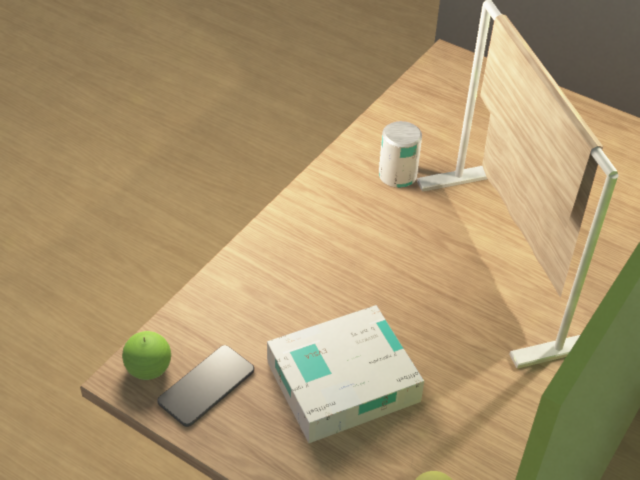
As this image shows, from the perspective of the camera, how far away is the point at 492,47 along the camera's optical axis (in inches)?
66.26

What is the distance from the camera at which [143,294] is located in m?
2.586

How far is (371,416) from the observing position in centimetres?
158.2

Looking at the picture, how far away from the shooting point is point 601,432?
5.261 feet

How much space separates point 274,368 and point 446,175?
1.870ft

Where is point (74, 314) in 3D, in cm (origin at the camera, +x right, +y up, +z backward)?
(-60.9, -18.5, -253.5)

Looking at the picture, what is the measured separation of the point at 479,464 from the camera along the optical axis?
5.054ft

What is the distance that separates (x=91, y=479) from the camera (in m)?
2.218

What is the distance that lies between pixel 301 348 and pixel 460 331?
0.937ft

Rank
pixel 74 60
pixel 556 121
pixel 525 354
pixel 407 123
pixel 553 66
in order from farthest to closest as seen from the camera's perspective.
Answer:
pixel 74 60 → pixel 553 66 → pixel 407 123 → pixel 525 354 → pixel 556 121

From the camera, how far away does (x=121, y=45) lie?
3.317 m

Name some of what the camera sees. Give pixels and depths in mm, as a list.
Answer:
- box (344, 373): 1582 mm
- phone (205, 385): 1617 mm

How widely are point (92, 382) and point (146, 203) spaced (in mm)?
1238

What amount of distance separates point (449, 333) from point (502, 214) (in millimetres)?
313

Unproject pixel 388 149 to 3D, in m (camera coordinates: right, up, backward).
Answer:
(0.127, 0.168, -1.896)

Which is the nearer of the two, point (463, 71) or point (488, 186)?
point (488, 186)

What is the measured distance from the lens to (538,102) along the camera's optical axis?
156.0 cm

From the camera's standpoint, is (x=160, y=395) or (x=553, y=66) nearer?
(x=160, y=395)
